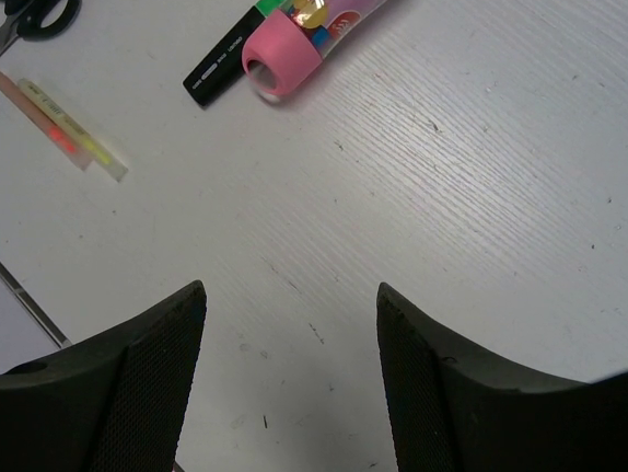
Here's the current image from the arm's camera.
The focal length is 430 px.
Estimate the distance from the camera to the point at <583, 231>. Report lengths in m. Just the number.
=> 0.252
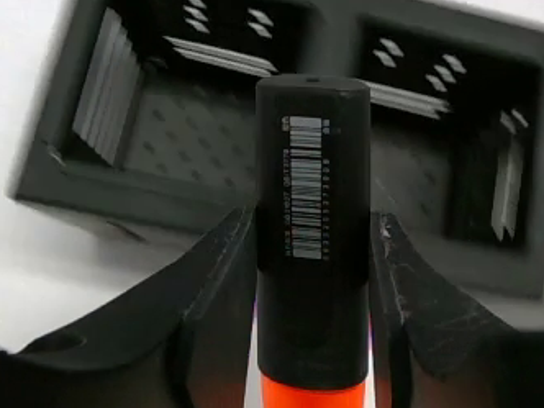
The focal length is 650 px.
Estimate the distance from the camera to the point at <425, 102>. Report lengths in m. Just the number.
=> 0.298
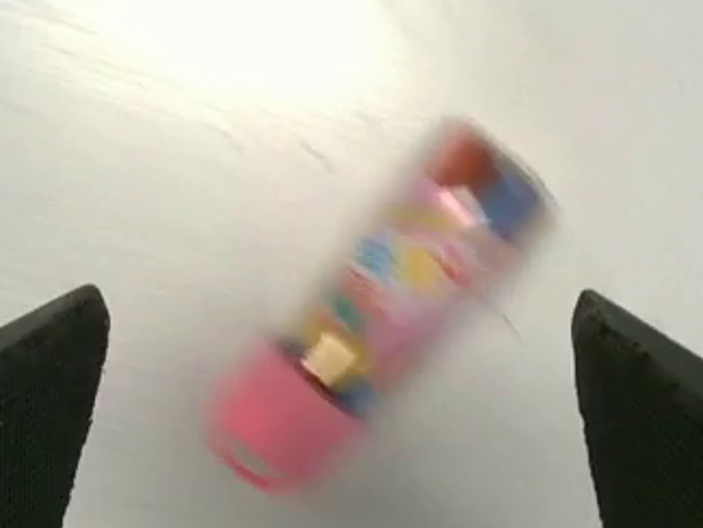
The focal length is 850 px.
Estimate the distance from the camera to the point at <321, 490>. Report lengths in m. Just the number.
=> 0.312
